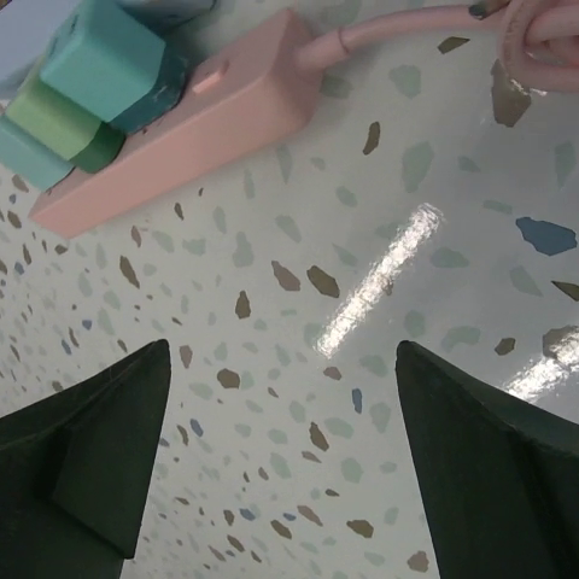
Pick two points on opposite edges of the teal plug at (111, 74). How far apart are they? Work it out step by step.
Real span ≈ 4.3 cm
Endpoints: (85, 109), (147, 27)
Apparent span = √((147 - 85)² + (109 - 27)²) = 103 px
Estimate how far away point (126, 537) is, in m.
0.110
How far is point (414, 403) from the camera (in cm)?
13.1
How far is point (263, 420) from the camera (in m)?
0.313
